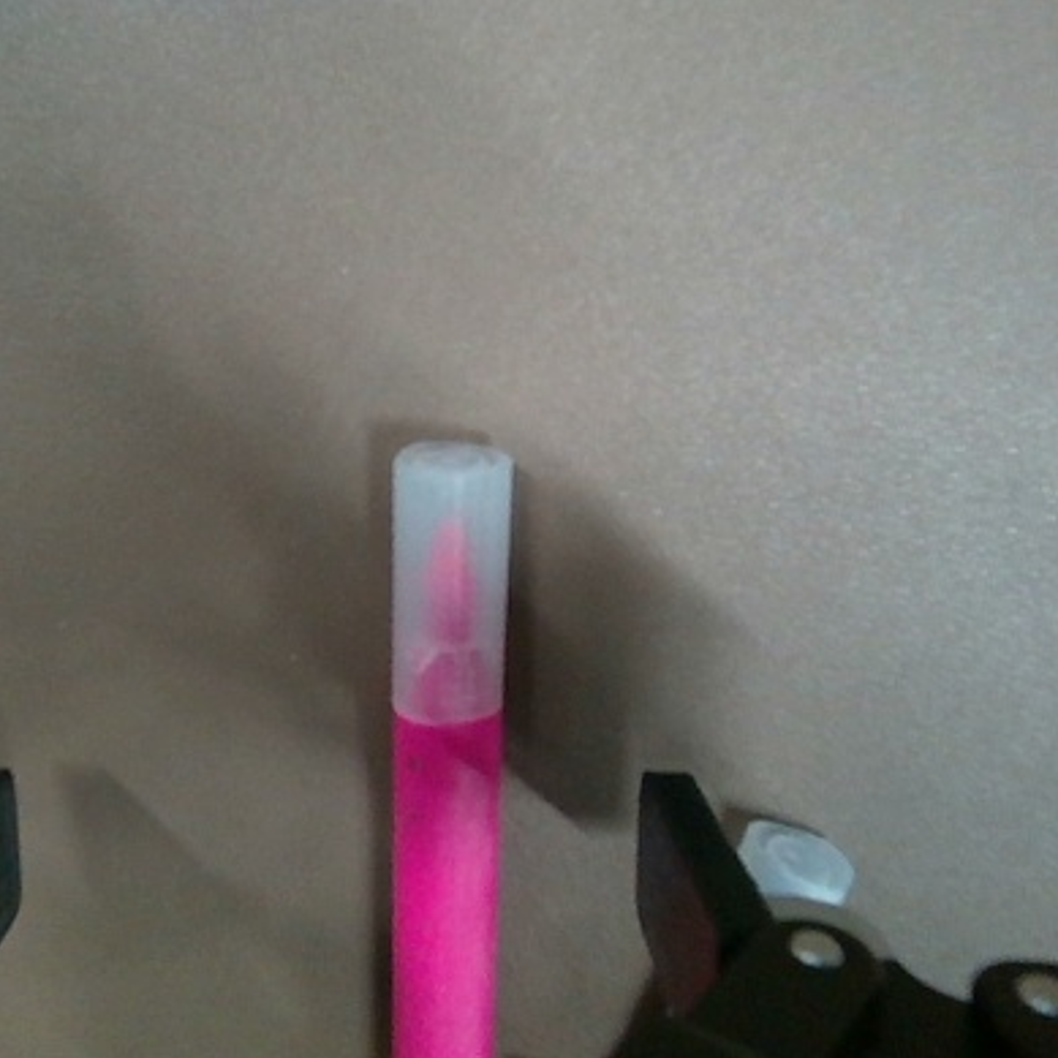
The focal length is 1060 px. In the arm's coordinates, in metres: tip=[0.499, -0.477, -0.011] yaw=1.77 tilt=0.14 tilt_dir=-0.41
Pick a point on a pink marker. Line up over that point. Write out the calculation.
Pink marker: pixel (452, 485)
Spot straight below the gripper: (330, 840)
Offset right in the image ≈ 0.021 m
Offset up in the image ≈ 0.061 m
Image right, in the arm's axes = (cos(yaw), sin(yaw)) = (cos(1.77), sin(1.77)) = (-0.198, 0.980)
Image up, in the arm's axes = (-sin(yaw), cos(yaw)) = (-0.980, -0.198)
Move = offset right × image right + offset up × image up = 0.021 × (-0.198, 0.980) + 0.061 × (-0.980, -0.198) = (-0.064, 0.009) m
New position = tip + move = (0.499, -0.477) + (-0.064, 0.009) = (0.435, -0.468) m
Distance to move = √((-0.064)² + 0.009²) = 0.065 m
Already lined up (within 0.02 m)? 0.065 ≥ 0.02, so no
